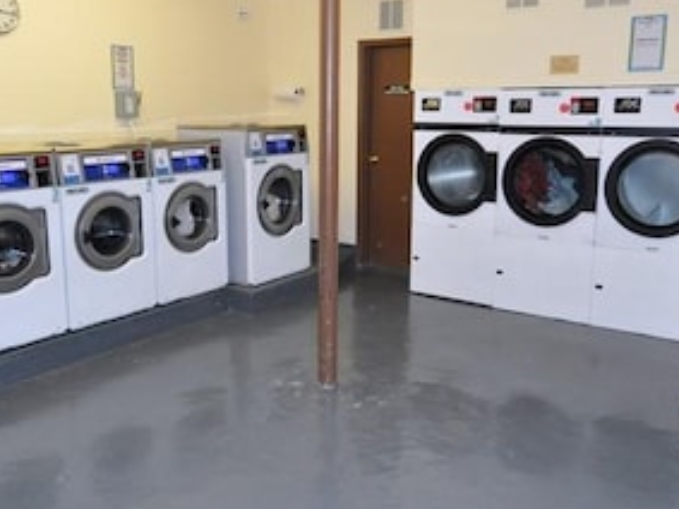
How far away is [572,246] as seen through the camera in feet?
15.4

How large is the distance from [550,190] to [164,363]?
283cm

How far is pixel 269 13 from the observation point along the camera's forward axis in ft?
21.2

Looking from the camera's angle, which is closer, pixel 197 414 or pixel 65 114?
pixel 197 414

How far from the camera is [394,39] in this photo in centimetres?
571

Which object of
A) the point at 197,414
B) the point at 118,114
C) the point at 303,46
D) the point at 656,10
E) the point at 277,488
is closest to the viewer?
the point at 277,488

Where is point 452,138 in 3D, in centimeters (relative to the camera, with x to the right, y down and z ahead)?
(84, -89, 507)

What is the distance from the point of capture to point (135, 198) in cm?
431

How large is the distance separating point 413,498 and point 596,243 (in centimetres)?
255

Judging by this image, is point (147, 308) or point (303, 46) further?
point (303, 46)

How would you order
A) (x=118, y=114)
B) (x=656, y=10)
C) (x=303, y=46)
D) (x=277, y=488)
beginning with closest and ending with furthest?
(x=277, y=488) → (x=656, y=10) → (x=118, y=114) → (x=303, y=46)

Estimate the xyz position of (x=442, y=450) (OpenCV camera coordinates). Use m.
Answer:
(0.45, 0.85, 3.11)

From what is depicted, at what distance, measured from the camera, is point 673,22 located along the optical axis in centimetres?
428

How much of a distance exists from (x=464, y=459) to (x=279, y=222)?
270cm

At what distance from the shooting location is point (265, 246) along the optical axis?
5088 millimetres

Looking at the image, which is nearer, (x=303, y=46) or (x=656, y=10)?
(x=656, y=10)

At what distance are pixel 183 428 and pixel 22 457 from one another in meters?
0.70

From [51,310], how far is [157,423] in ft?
3.69

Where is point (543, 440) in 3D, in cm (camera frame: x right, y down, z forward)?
(92, 83, 320)

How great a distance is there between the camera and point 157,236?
4468mm

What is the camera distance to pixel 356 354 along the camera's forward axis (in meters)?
4.23

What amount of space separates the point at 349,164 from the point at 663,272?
2808mm

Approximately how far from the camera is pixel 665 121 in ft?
13.8
